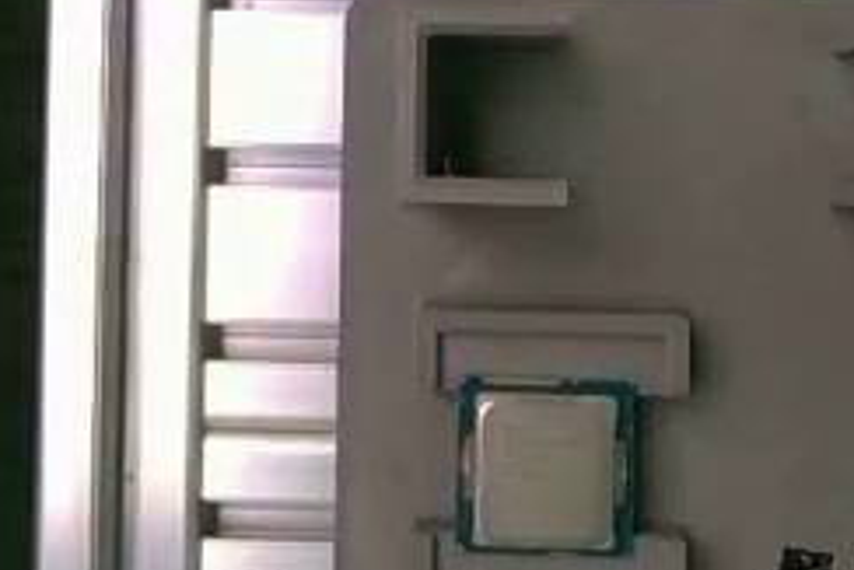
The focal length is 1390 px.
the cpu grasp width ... 3.9 centimetres
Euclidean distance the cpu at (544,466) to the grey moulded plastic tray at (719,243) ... 6.2 centimetres
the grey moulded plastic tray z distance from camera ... 30.7 centimetres
